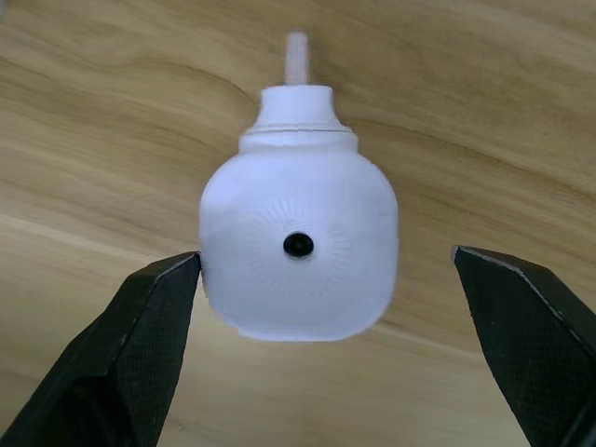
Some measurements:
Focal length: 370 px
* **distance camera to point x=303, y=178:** 9.0 centimetres
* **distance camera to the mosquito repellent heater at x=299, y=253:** 9.4 centimetres
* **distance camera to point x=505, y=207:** 13.6 centimetres
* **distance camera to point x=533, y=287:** 6.9 centimetres
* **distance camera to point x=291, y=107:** 9.5 centimetres
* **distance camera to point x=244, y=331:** 9.9 centimetres
